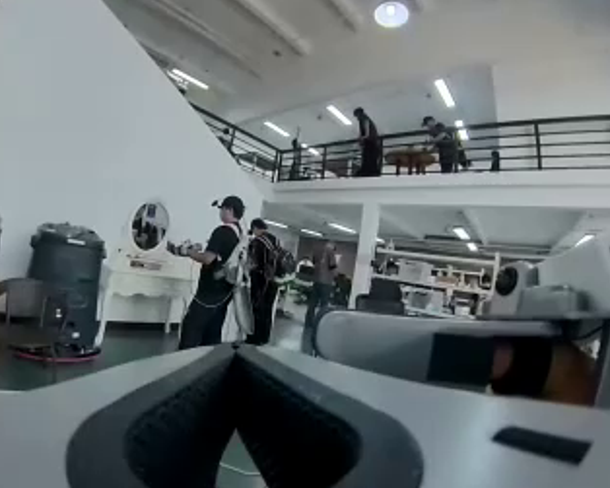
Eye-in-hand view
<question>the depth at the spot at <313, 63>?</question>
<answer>5.93 meters</answer>
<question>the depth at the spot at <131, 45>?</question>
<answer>2.24 meters</answer>
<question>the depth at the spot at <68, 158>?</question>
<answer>1.96 meters</answer>
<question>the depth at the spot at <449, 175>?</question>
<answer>4.35 meters</answer>
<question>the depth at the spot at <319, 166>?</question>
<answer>6.60 meters</answer>
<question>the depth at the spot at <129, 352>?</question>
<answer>2.21 meters</answer>
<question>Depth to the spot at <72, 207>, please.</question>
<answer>2.07 meters</answer>
